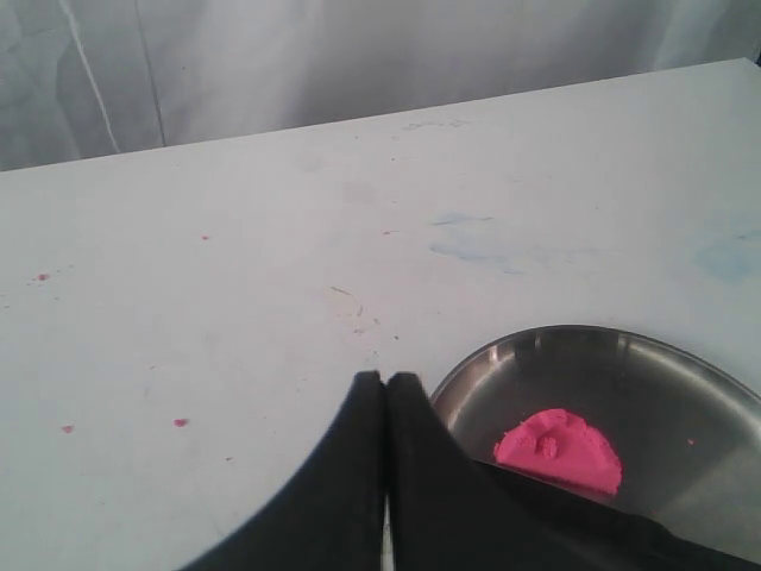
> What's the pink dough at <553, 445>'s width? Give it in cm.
4.0 cm
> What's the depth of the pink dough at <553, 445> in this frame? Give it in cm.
33.1 cm
